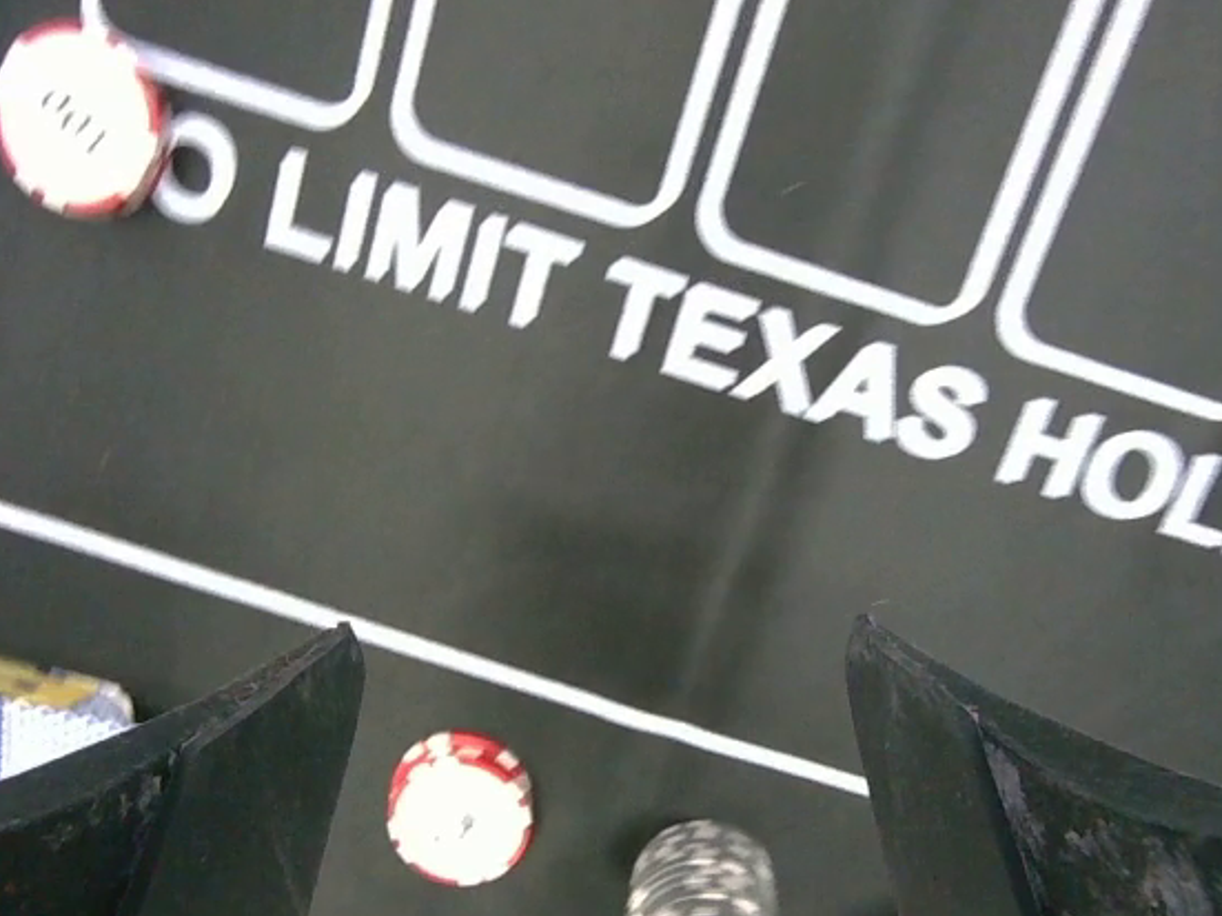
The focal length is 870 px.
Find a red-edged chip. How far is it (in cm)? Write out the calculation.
Pixel: (462, 792)
Opposite edges: (461, 733), (461, 886)
Apparent span = 886 - 733 = 153 px
Real span: about 4.4 cm
Distance = focal length * real span / apparent span = 870 * 4.4 / 153 = 25.0 cm
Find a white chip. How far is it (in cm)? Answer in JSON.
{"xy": [78, 116], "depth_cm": 20.5}
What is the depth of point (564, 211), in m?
0.214
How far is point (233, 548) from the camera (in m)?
0.239
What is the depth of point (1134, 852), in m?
0.065
